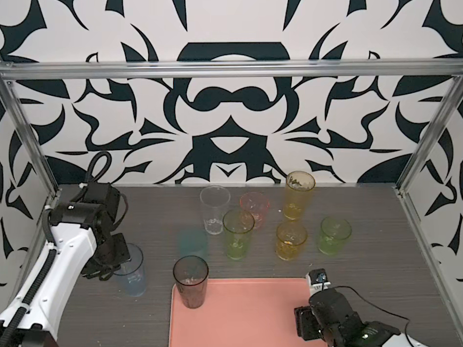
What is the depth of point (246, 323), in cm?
94.3
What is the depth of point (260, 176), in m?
1.266
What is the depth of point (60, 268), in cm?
50.9
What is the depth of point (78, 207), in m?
0.594
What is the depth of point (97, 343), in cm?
90.2
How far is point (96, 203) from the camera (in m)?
0.665
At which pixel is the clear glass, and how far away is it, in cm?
(214, 206), 104.5 cm
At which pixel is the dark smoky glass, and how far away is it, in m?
(191, 273), 0.876 m
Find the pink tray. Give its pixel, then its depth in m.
(244, 331), 0.936 m
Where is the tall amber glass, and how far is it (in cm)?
(299, 187), 113.6 cm
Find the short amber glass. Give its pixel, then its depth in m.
(288, 233), 1.012 m
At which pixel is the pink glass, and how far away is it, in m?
(257, 210), 1.160 m
